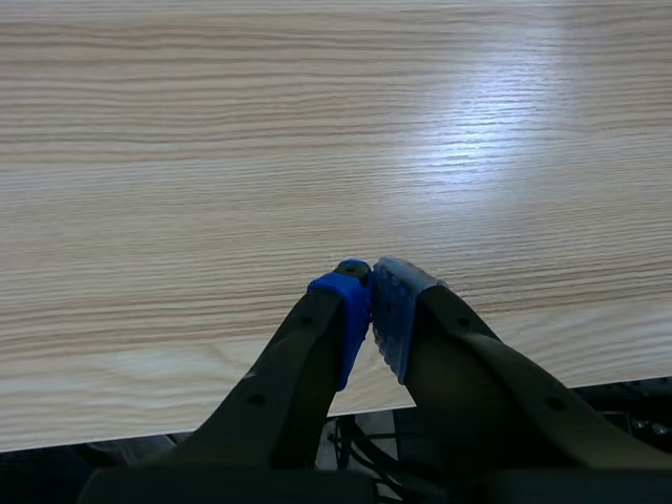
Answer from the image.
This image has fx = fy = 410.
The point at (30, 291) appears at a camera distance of 0.175 m.
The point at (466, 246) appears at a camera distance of 0.192 m.
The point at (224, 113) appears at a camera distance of 0.198 m.
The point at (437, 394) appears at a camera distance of 0.094 m.
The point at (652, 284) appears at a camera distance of 0.193 m.
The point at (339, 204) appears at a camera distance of 0.192 m.
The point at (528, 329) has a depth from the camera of 0.186 m.
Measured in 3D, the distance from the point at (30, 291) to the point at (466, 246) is 0.193 m.
